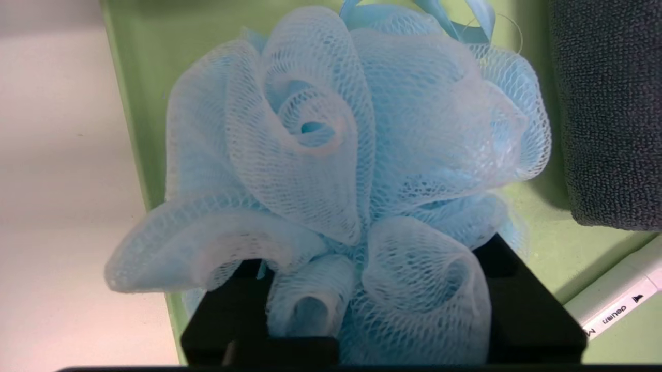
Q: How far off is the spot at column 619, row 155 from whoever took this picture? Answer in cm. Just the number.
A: 11.7
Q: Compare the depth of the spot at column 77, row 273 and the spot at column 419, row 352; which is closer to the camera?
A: spot at column 419, row 352
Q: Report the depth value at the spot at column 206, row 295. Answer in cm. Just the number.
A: 8.4
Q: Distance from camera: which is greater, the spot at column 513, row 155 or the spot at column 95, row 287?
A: spot at column 95, row 287
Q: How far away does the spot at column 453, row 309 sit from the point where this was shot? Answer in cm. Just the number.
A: 7.6
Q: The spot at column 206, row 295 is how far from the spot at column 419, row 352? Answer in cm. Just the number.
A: 5.4
